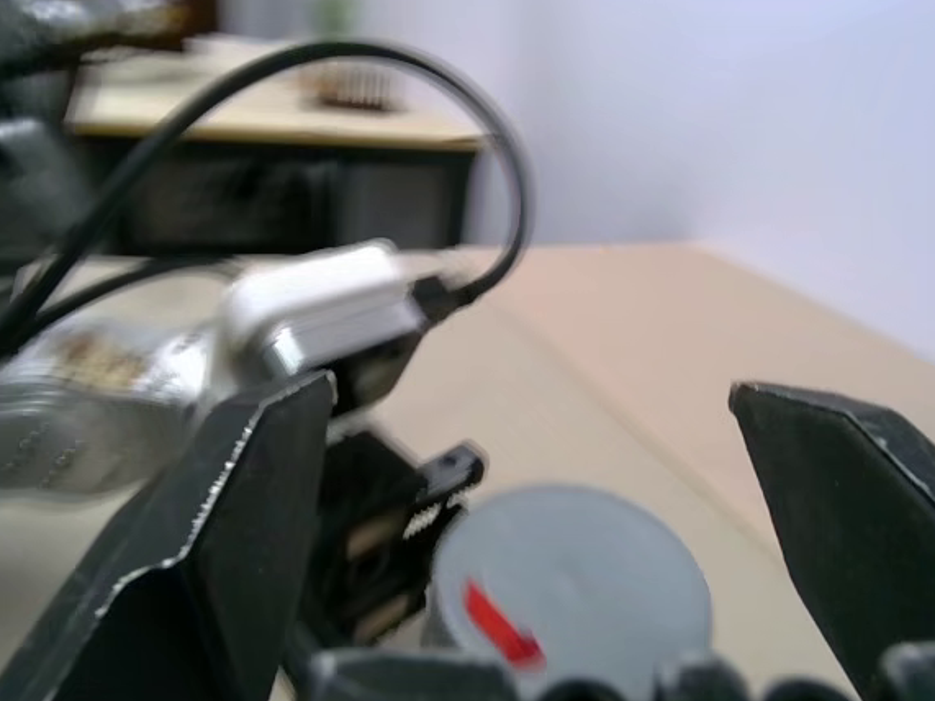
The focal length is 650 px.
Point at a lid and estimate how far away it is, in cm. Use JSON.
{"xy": [569, 569], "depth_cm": 13.2}
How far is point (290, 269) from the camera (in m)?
0.158
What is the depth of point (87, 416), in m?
0.229
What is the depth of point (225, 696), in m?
0.064
